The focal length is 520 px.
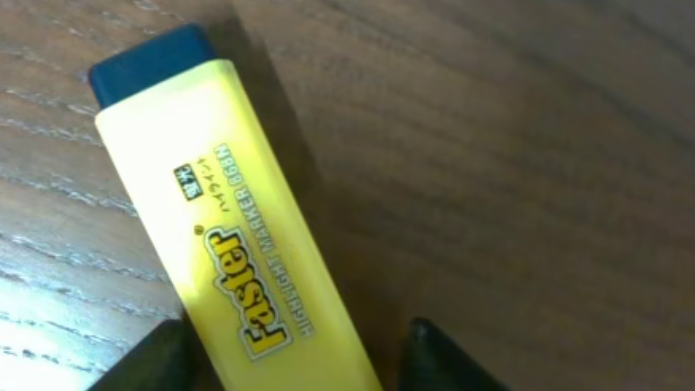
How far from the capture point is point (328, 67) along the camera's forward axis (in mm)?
100

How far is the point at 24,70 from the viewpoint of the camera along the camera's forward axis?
0.090m

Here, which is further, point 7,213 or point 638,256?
point 638,256

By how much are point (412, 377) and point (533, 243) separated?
3.8cm

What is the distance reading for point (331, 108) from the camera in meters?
0.101

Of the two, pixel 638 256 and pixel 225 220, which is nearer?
pixel 225 220

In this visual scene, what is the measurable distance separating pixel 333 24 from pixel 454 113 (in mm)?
30

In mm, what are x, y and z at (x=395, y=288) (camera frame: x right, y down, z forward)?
(9, 18, 105)

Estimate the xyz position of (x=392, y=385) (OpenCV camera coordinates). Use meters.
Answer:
(0.008, 0.038, 0.105)

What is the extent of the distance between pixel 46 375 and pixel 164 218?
0.137ft

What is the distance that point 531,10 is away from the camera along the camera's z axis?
0.107 meters

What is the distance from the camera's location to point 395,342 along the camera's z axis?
105 millimetres

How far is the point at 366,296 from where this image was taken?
10.4cm

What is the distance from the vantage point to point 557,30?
10.8cm

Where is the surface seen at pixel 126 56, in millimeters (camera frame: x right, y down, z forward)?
(-37, -23, 83)

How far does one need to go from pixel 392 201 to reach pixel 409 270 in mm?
14

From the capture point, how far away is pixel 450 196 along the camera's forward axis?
0.347 ft

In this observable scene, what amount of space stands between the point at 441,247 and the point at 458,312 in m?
0.014

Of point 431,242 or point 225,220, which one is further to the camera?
point 431,242

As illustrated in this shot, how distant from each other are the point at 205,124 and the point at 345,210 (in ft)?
0.108

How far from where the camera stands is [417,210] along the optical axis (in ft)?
0.343
